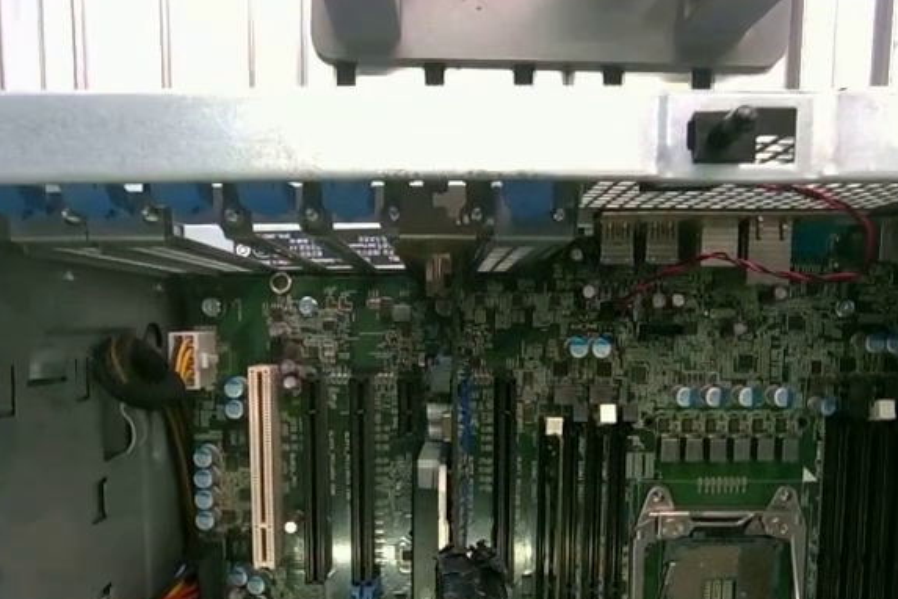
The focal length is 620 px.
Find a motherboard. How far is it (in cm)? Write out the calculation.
Pixel: (585, 422)
Edge pixels: (195, 485), (828, 452)
Size in pixels = √((828 − 195)² + (485 − 452)²) = 634 px
Actual size ≈ 27.3 cm
Distance = focal length × actual size ÷ size in pixels = 620 × 27.3 ÷ 634 = 26.7 cm
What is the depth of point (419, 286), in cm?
26.3
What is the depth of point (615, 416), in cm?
24.7
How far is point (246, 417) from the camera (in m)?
0.265
